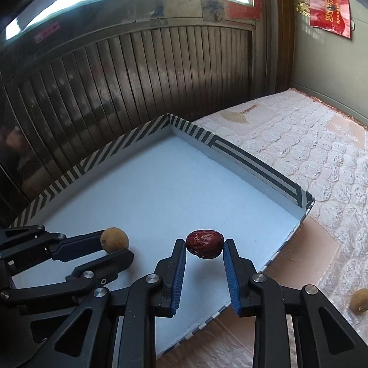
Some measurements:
Question: How much farther from the camera is the dark slatted wooden wall at column 114, row 79 than the box at column 256, row 167? A rough figure will do.
Answer: 11cm

Question: What depth would a depth sensor at the camera report for the longan at column 114, row 239? A rough figure will do.
Answer: 13cm

Question: Does the quilted bed at column 341, row 175 lie beyond 40cm of the camera?
Answer: no

Question: How far away does the wrinkled red date at column 204, row 247 sit from the point where this was shot? A rough figure will do.
Answer: 11cm

Question: Which is the more faraway one, the point at column 155, row 199 or the point at column 302, row 113?
Answer: the point at column 302, row 113

Question: For my depth test, please say which of the point at column 109, row 268 and the point at column 243, row 139 is the farther object.
Answer: the point at column 243, row 139

Question: I want to know how far the point at column 302, row 126 is from the camera. A rough figure will do.
Answer: 26cm

